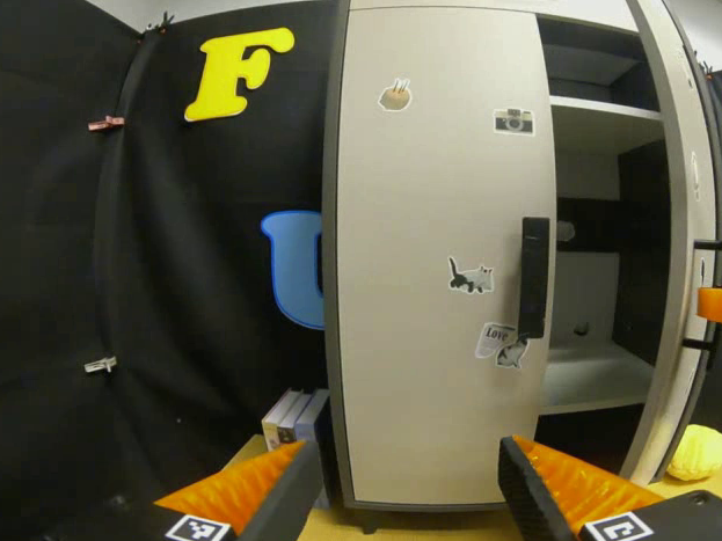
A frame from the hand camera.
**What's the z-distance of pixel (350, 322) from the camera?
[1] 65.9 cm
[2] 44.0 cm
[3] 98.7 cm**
2

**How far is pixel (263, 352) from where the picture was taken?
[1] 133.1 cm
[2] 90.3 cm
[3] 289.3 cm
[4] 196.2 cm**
2

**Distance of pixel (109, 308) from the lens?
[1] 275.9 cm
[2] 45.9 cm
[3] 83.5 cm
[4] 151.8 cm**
3

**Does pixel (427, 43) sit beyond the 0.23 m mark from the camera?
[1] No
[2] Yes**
2

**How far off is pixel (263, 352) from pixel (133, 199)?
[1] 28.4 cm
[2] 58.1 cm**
2

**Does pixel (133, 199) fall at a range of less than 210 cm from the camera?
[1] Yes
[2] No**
1

